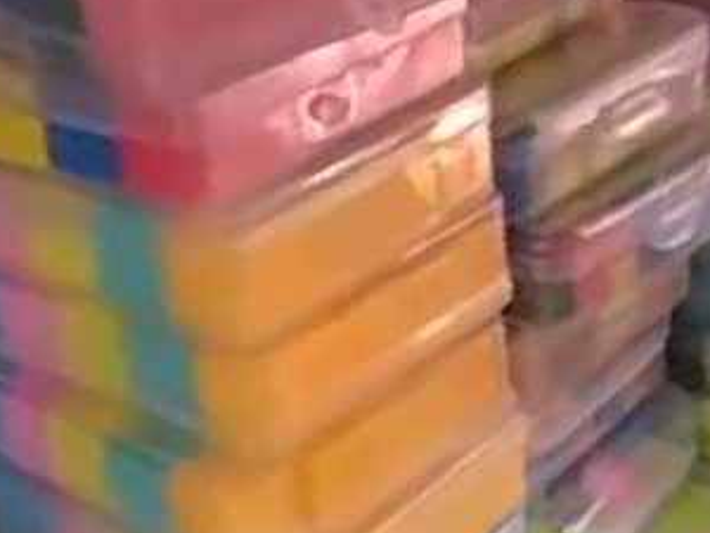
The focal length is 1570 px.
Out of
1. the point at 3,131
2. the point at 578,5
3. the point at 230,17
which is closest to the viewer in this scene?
the point at 230,17

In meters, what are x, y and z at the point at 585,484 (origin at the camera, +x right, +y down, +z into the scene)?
(0.063, 0.059, 0.424)

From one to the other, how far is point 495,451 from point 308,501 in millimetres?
60

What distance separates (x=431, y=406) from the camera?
0.345 metres

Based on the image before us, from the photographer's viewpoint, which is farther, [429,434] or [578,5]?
[578,5]

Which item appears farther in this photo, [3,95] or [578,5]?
[578,5]

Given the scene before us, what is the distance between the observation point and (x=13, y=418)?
0.357m

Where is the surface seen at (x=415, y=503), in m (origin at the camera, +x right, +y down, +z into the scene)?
(0.013, 0.053, 0.349)

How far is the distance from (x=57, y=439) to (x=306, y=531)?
6.2 centimetres

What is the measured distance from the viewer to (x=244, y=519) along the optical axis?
1.037 ft

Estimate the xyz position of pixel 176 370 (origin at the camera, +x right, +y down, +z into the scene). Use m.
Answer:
(-0.035, 0.021, 0.313)

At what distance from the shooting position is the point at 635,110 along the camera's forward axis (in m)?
0.377

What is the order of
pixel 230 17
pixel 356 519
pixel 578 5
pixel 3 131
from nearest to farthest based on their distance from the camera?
pixel 230 17, pixel 3 131, pixel 356 519, pixel 578 5

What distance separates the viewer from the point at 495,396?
14.28 inches

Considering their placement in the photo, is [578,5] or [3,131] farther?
[578,5]

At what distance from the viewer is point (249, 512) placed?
1.038ft

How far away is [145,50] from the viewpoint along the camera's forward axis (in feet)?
0.893

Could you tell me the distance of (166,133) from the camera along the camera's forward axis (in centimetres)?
27.8

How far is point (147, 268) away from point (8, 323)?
0.058 meters

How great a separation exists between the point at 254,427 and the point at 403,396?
0.125 feet

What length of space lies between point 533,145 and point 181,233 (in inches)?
3.96

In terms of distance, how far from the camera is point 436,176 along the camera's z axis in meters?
0.337
